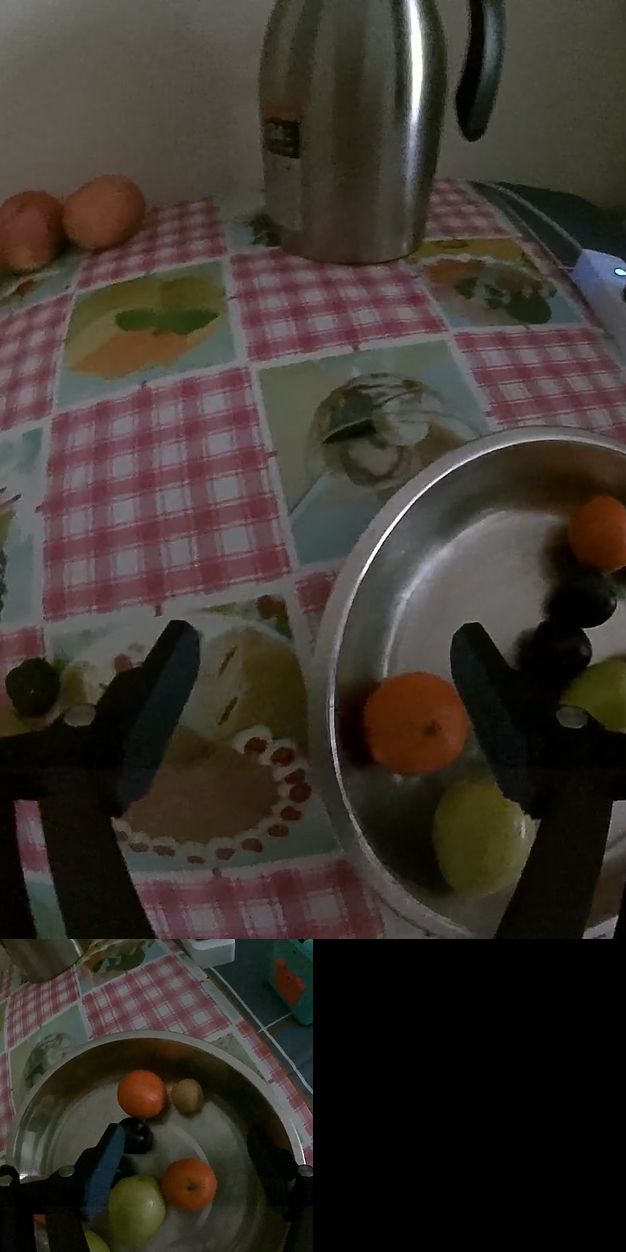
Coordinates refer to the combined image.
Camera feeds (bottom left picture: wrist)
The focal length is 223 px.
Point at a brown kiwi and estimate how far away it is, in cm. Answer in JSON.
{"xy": [187, 1095], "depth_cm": 16.3}
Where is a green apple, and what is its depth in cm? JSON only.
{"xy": [136, 1208], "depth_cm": 11.8}
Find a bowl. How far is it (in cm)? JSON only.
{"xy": [58, 1082], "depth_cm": 17.0}
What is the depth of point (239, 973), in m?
0.23
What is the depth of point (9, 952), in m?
0.21
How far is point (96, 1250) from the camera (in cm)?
11.2
